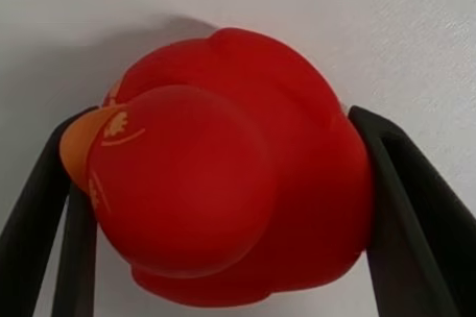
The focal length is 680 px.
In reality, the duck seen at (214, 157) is 4.7 cm wide.
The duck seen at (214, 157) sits 10.2 cm from the camera.
